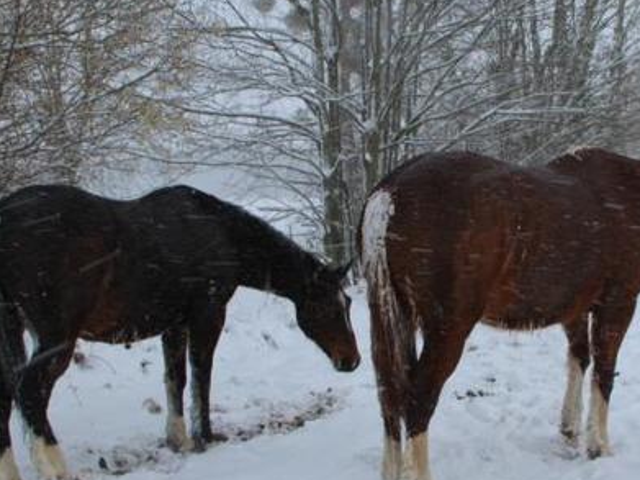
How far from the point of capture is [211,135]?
12.3 metres

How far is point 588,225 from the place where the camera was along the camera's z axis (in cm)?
431

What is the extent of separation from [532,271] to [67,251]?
102 inches

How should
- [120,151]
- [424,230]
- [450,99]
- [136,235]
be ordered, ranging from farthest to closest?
[450,99]
[120,151]
[136,235]
[424,230]

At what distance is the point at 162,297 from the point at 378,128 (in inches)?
287

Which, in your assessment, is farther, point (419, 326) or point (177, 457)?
point (177, 457)

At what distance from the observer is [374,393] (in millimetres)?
6164

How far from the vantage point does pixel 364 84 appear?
38.6ft

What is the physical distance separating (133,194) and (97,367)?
6.06m

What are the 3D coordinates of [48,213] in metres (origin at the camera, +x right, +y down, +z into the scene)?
(-1.48, -0.14, 4.43)

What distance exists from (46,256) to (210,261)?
1.12 metres

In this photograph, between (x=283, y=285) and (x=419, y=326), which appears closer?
(x=419, y=326)

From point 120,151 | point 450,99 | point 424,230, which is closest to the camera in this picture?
point 424,230

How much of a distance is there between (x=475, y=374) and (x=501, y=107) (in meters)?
6.06

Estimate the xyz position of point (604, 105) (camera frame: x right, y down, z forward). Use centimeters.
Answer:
(469, -222, 1197)

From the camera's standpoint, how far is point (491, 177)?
13.4 ft

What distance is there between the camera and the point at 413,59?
37.6 ft

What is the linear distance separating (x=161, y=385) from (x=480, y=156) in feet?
12.2

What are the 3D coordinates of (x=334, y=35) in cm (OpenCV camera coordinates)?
(25, -319, 1196)

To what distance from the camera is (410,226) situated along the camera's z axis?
3890 millimetres

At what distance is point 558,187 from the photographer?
4311mm

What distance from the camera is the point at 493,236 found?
12.9 ft
